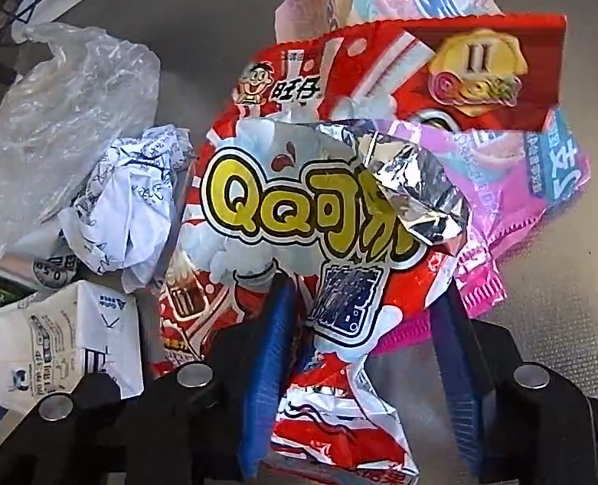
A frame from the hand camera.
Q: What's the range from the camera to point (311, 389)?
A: About 10.6 cm.
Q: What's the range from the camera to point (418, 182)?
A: About 9.2 cm.
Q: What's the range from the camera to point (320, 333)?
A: About 10.7 cm.
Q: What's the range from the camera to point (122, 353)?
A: About 16.8 cm.
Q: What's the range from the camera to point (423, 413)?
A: About 12.9 cm.
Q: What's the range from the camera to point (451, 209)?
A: About 9.4 cm.
